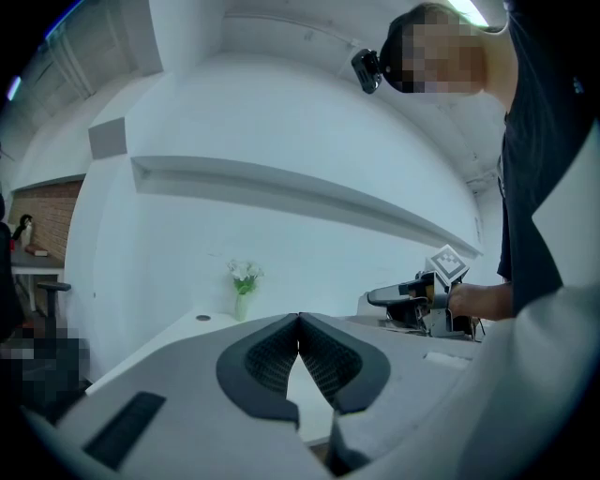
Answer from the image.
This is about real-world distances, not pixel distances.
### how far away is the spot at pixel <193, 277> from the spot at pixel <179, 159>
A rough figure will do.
It's about 0.63 m.

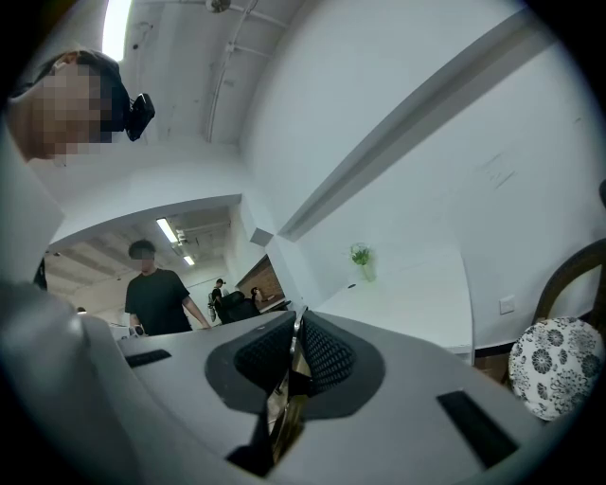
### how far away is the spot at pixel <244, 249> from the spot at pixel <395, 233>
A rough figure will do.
It's about 3.02 m.

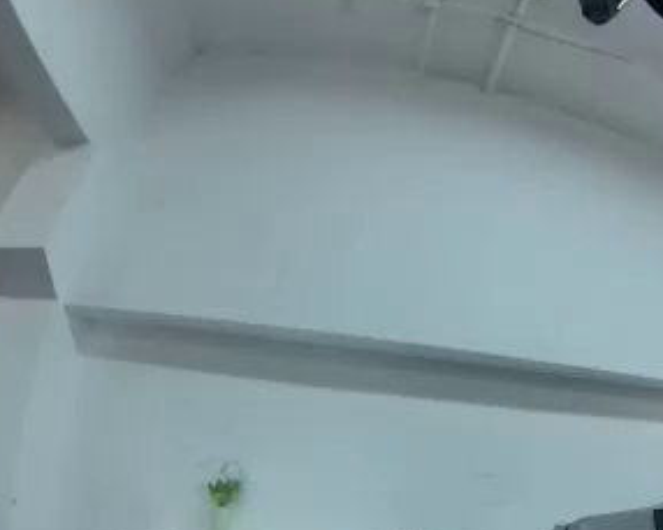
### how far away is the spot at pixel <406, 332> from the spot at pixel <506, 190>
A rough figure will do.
It's about 0.87 m.

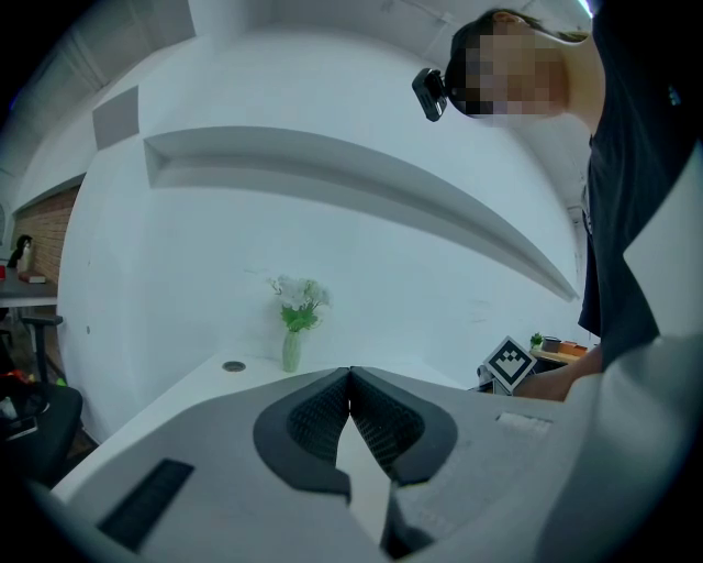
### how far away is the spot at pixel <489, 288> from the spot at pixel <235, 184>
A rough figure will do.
It's about 1.35 m.

